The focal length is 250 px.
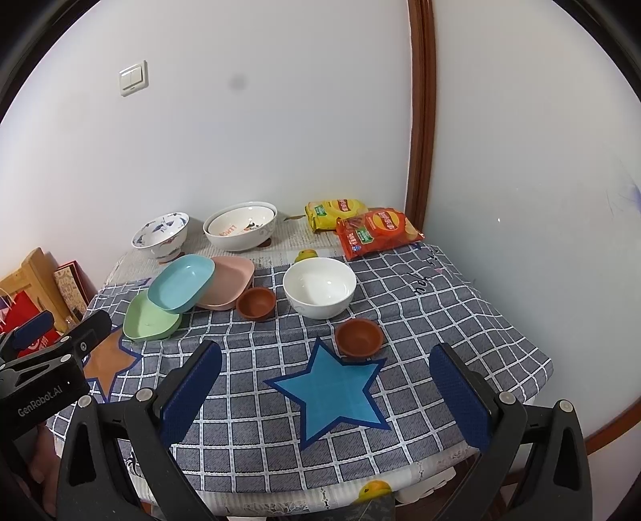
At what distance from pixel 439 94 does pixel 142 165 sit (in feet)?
2.875

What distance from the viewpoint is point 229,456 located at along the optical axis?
23.3 cm

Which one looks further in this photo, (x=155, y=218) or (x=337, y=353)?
(x=155, y=218)

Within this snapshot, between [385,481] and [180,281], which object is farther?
[180,281]

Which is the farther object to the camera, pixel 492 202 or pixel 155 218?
pixel 155 218

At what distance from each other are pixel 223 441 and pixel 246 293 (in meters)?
0.260

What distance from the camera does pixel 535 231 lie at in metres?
0.356

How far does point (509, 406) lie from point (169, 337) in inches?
18.82

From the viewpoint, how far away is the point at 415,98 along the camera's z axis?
56.1 centimetres

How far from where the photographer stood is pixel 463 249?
0.606m

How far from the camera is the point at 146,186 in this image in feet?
1.825

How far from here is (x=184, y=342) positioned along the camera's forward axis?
35.2cm

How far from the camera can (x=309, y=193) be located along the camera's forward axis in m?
0.708

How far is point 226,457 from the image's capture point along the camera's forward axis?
0.231 metres

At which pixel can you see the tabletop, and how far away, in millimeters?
(461, 321), 389 millimeters

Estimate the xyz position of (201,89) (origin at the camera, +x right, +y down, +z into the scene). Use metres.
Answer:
(-0.326, -0.482, 0.450)

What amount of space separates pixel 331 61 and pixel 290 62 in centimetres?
11.0

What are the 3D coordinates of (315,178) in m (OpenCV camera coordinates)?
(-0.029, -0.275, 0.686)
